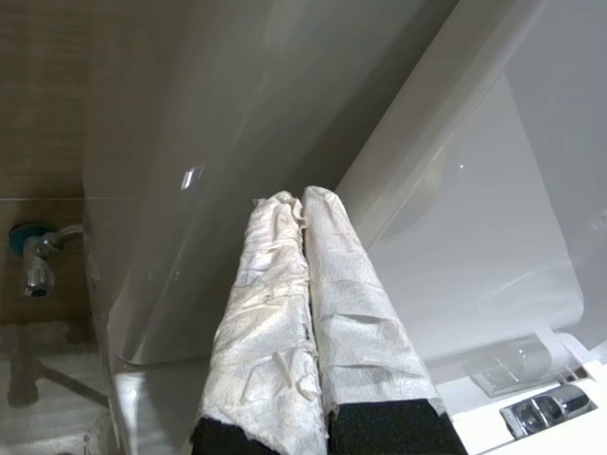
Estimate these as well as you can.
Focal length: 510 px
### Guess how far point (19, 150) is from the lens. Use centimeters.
43.9 centimetres

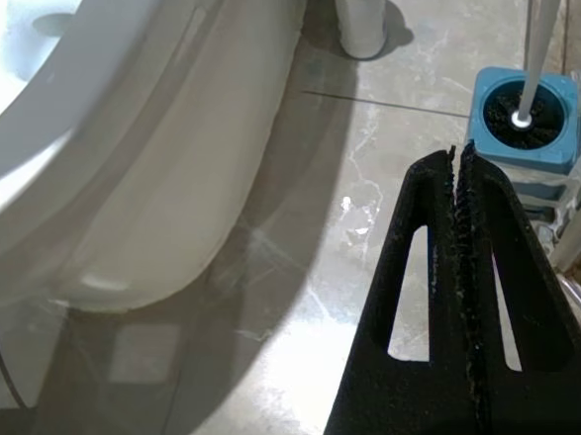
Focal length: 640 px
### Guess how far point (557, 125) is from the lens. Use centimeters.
54.5 centimetres

